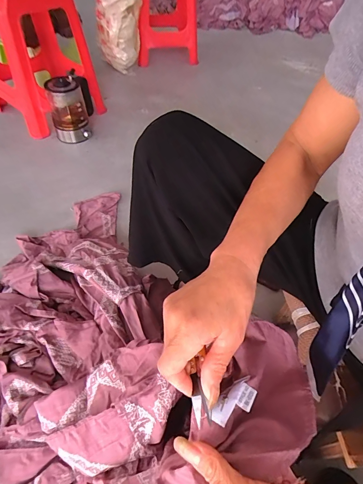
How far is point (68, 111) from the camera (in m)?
1.053
